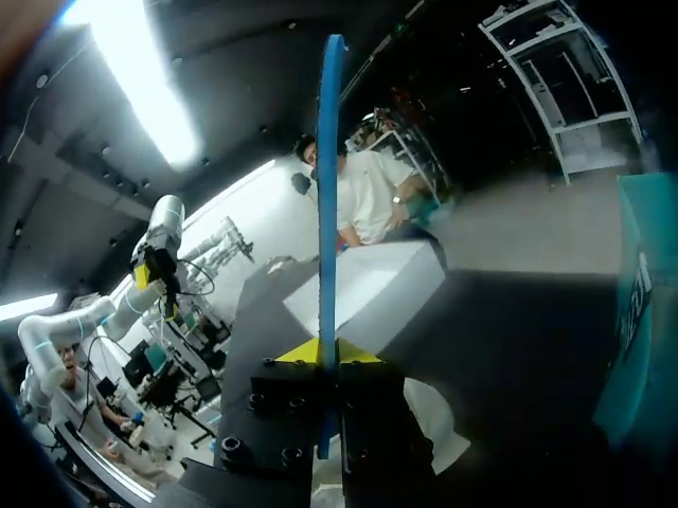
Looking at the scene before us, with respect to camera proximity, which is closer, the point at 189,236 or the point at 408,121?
the point at 408,121

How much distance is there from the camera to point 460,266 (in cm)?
173.0

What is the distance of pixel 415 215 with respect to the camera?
3064mm

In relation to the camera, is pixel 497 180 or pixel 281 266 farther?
pixel 497 180

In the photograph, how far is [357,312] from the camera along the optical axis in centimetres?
36.3

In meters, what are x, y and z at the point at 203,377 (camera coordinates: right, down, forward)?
(-1.233, 1.163, 1.670)

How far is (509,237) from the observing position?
59.24 inches

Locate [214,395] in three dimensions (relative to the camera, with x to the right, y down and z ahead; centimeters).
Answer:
(-103.2, 122.0, 149.1)

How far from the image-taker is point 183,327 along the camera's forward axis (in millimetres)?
3020

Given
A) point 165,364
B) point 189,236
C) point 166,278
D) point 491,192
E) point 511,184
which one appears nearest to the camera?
point 166,278

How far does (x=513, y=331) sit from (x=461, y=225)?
246.1 cm

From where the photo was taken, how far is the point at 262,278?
2328 mm

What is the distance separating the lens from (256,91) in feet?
9.43

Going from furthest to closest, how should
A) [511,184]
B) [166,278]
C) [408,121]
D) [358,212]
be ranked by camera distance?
1. [408,121]
2. [511,184]
3. [358,212]
4. [166,278]

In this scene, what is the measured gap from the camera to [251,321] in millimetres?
1122

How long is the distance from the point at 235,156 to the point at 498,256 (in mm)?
5112

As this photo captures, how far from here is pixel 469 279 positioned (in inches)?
14.97

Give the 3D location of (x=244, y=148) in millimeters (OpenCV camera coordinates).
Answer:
(-2006, -2469, 4419)

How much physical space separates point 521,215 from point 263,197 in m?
4.65

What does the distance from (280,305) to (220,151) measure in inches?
177.00

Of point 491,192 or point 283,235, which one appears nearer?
point 491,192

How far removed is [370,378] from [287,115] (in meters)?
5.61

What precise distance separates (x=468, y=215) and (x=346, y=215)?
1838 millimetres
